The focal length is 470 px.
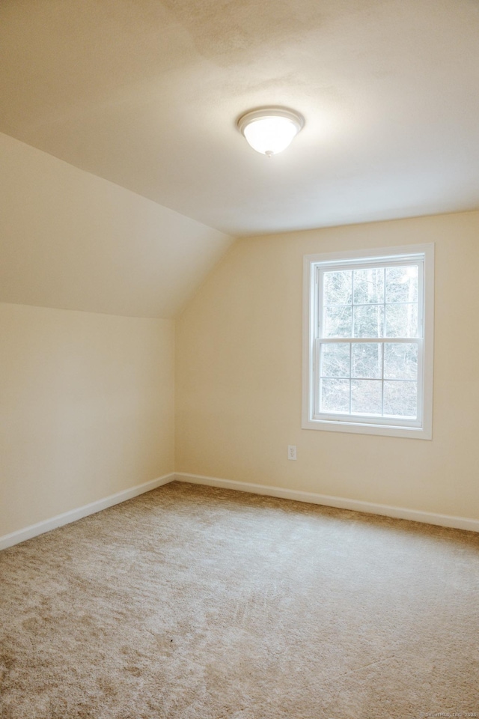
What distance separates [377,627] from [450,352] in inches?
82.3

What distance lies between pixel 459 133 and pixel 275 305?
7.24 feet

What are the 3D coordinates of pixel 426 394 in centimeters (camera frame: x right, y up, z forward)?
(145, -27, 365)

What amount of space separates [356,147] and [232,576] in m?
2.47

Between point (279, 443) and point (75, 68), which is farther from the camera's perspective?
point (279, 443)

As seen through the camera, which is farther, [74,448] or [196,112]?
[74,448]

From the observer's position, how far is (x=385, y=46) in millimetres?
1630

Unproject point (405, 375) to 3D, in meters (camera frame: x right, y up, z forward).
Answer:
(1.34, -0.13, 3.83)

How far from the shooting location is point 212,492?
438 centimetres

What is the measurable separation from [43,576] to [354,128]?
2916 mm

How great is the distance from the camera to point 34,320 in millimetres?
3340

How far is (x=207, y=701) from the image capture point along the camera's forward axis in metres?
1.78

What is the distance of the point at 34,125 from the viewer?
218 centimetres

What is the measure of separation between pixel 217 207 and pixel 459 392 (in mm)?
2269

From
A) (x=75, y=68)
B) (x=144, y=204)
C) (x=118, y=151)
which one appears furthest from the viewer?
(x=144, y=204)

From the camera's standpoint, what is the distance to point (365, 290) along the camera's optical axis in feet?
13.1

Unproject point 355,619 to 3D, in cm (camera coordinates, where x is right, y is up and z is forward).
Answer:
(58, -128, 234)

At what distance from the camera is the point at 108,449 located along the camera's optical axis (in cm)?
399

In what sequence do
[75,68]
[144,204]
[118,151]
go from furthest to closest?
[144,204] > [118,151] > [75,68]

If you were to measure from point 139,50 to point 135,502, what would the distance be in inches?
134

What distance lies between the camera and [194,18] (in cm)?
149

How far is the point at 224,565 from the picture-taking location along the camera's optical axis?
2922mm

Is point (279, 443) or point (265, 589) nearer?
point (265, 589)
